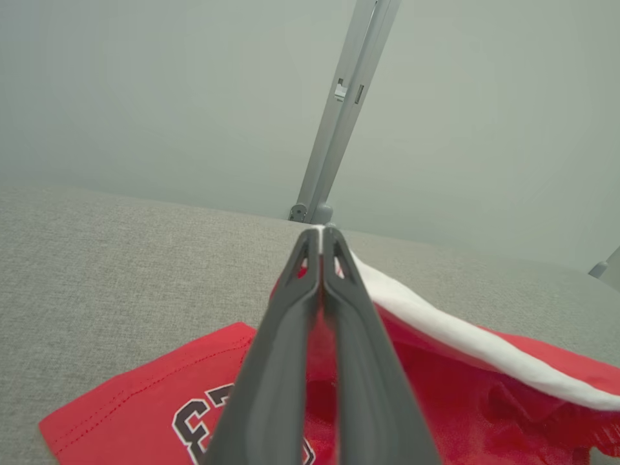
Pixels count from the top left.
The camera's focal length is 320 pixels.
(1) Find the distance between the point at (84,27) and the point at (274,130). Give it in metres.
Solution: 0.332 m
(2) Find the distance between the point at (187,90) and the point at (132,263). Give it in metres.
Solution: 0.399 m
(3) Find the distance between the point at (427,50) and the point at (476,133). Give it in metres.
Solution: 0.218 m
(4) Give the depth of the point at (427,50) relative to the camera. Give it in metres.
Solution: 0.561 m
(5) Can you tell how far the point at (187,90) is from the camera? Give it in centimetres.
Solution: 52.8 cm
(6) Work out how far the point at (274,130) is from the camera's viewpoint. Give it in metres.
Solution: 0.592 m
